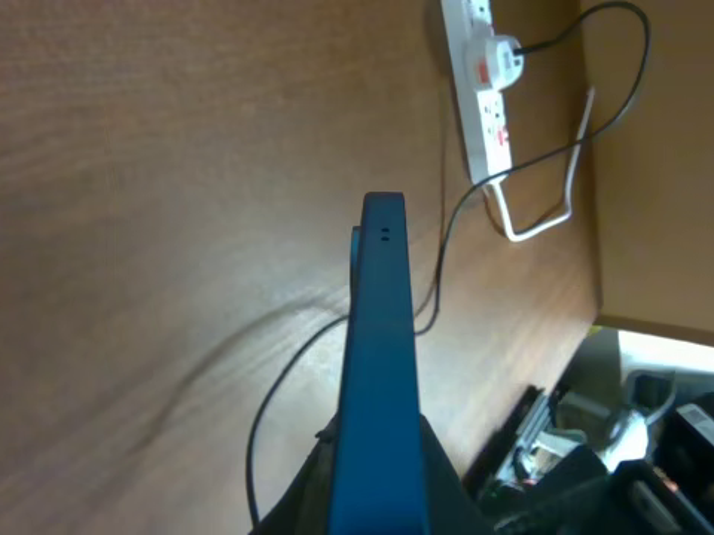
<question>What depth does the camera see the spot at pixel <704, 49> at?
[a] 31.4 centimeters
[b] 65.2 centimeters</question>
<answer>[b] 65.2 centimeters</answer>
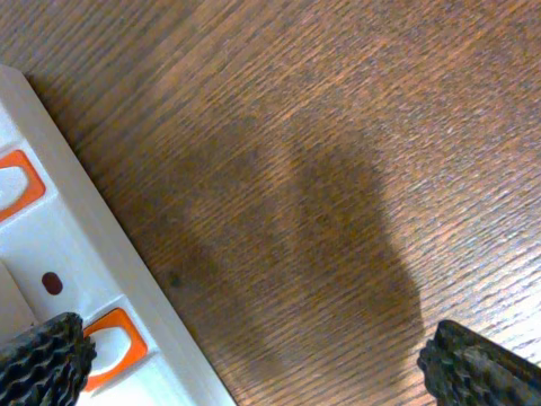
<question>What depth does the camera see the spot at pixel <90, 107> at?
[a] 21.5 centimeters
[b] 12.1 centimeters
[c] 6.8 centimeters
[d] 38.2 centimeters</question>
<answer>[b] 12.1 centimeters</answer>
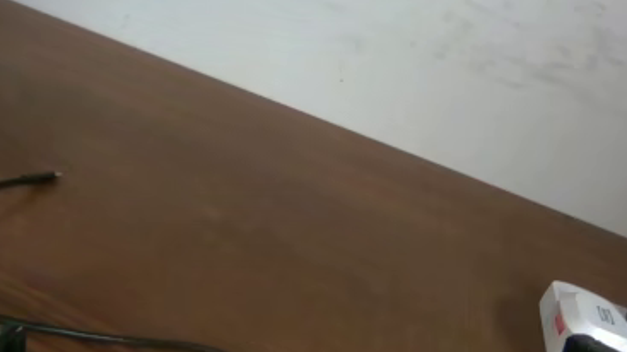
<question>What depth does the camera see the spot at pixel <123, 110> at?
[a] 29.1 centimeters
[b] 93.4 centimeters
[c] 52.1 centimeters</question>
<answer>[c] 52.1 centimeters</answer>
